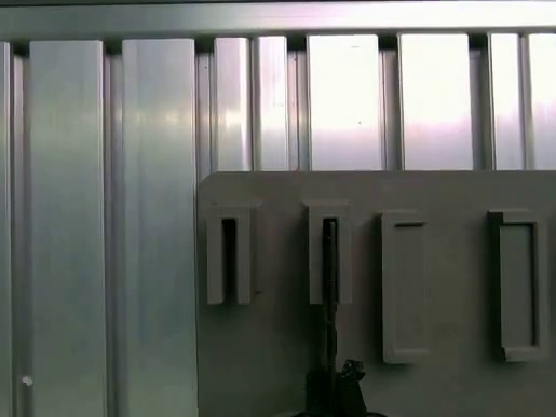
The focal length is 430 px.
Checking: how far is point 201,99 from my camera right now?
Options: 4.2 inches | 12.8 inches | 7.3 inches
7.3 inches
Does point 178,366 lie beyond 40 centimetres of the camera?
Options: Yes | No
No
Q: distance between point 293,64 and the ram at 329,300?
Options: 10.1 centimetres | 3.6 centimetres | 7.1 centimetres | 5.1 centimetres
10.1 centimetres
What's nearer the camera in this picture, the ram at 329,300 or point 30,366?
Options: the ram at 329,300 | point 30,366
the ram at 329,300
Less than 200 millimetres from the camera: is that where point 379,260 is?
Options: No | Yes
Yes
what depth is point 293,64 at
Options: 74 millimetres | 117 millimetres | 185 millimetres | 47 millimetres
185 millimetres
